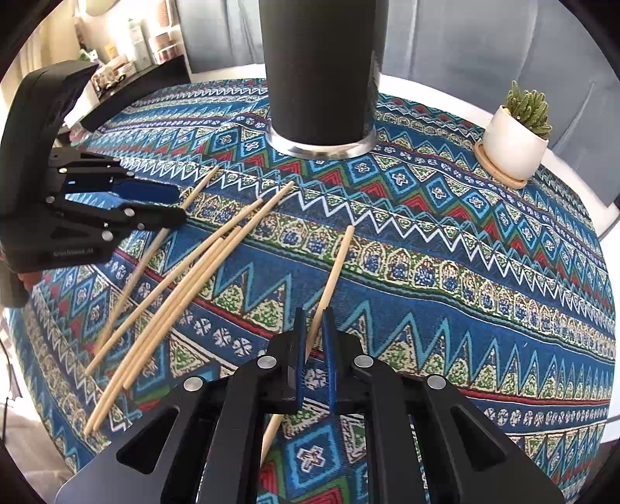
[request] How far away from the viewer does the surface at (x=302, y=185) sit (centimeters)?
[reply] Around 18.4 centimeters.
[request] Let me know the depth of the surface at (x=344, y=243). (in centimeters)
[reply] Estimated at 15.5 centimeters.
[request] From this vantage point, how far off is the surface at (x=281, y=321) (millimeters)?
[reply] It's about 130 millimeters away.
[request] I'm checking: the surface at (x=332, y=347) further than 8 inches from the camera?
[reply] Nope
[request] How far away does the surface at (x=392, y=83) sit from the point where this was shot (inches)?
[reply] The surface at (x=392, y=83) sits about 13.5 inches away.
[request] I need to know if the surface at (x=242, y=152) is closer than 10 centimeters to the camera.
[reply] Nope
